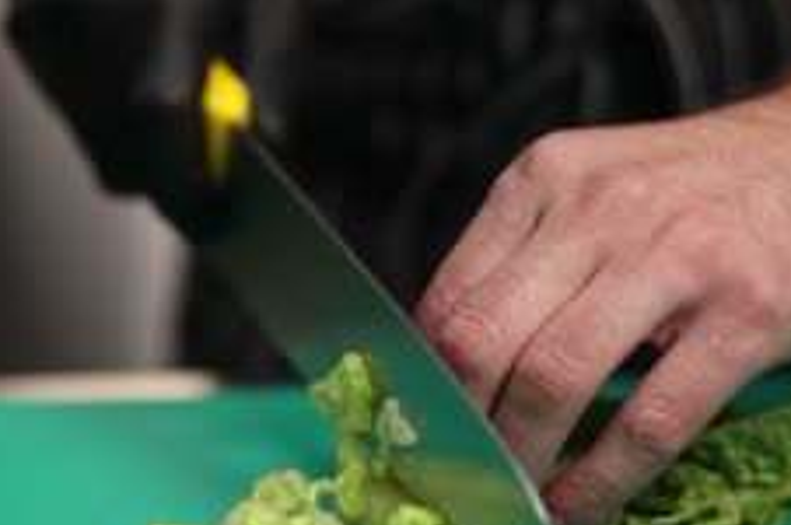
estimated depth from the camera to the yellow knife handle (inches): 41
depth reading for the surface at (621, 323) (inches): 35
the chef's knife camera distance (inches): 37
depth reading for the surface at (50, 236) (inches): 59
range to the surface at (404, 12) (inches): 44
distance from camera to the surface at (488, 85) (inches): 44
